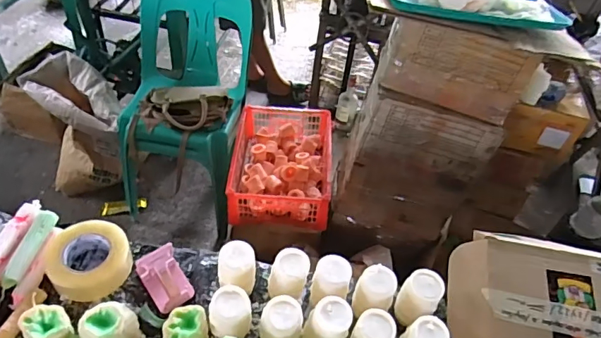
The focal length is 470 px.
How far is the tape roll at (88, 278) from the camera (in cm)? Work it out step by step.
Endpoints: (44, 260), (133, 260)
Real size ≈ 15.5 cm
Size in pixels = 133 - 44 = 89 px
Depth = focal length · real size / size in pixels = 470 · 15.5 / 89 = 81.9 cm
